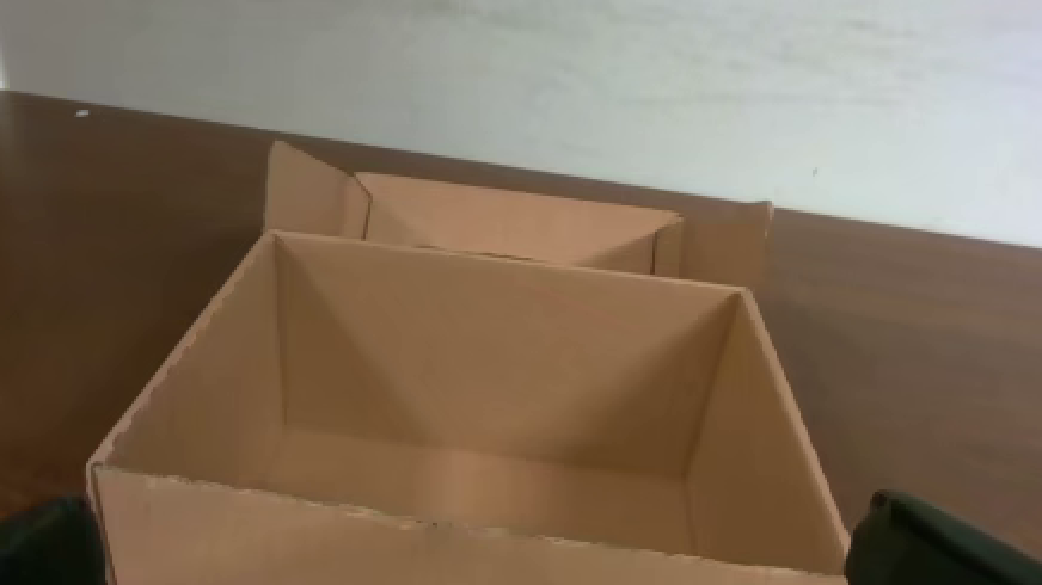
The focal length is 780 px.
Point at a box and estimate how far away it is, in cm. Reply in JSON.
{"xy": [452, 466], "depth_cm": 34.2}
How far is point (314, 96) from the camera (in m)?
0.645
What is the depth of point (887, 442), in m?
0.380
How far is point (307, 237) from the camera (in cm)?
31.8
